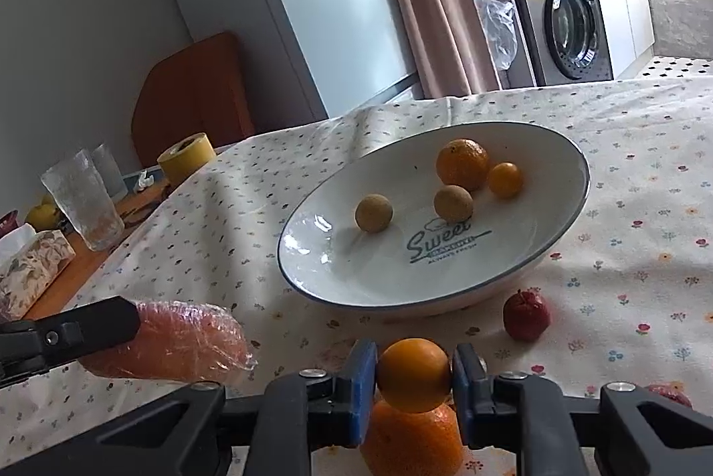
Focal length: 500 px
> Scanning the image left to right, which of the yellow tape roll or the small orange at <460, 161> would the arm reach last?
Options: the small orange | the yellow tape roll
the small orange
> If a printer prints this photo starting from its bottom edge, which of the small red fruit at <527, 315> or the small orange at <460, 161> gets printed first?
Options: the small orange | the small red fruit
the small red fruit
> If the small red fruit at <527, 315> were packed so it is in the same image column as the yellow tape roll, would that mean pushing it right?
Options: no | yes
no
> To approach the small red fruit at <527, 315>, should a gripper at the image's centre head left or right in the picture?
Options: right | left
right
